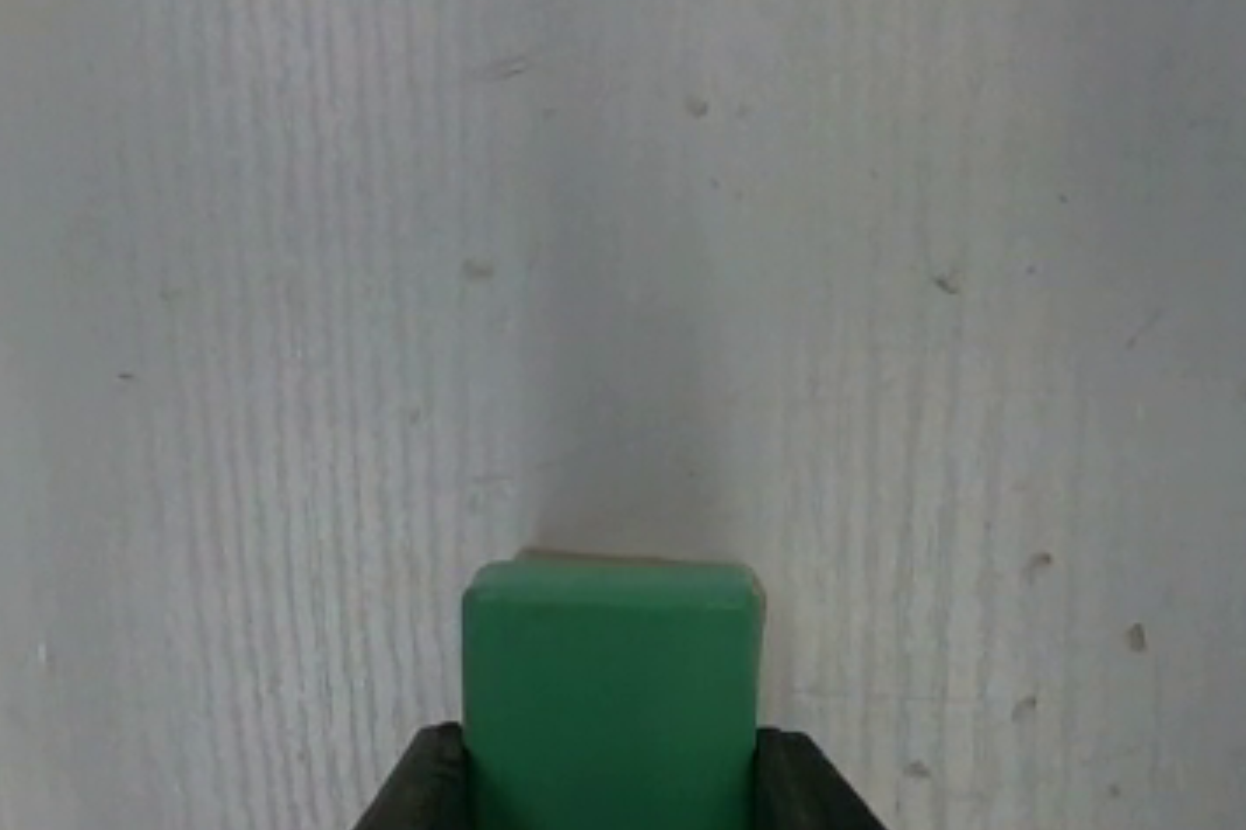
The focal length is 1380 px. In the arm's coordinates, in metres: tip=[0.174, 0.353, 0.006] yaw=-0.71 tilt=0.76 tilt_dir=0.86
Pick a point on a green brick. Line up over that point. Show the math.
Green brick: pixel (607, 670)
Going straight down, the gripper lands at: (627, 726)
Offset right in the image ≈ -0.002 m
Offset up in the image ≈ 0.009 m
Image right, in the arm's axes = (cos(yaw), sin(yaw)) = (cos(-0.71), sin(-0.71)) = (0.758, -0.652)
Image up, in the arm's axes = (-sin(yaw), cos(yaw)) = (0.652, 0.758)
Move = offset right × image right + offset up × image up = -0.002 × (0.758, -0.652) + 0.009 × (0.652, 0.758) = (0.004, 0.008) m
Goal = tip + move = (0.174, 0.353) + (0.004, 0.008) = (0.178, 0.361) m
Length of the move = √(0.004² + 0.008²) = 0.009 m
Lined up before moving (within 0.02 m)? 0.009 < 0.02, so yes
